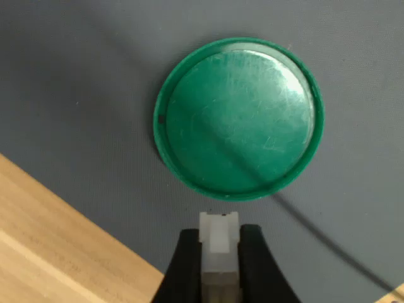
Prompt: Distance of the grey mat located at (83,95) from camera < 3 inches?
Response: nope

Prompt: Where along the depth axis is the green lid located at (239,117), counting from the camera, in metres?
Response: 0.195 metres from the camera.

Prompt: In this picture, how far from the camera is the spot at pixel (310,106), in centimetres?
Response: Its depth is about 19.5 centimetres.

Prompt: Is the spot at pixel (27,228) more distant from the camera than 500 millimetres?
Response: nope

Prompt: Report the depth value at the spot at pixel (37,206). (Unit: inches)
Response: Around 8.6 inches.

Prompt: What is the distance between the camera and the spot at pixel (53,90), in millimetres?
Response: That's 193 millimetres.

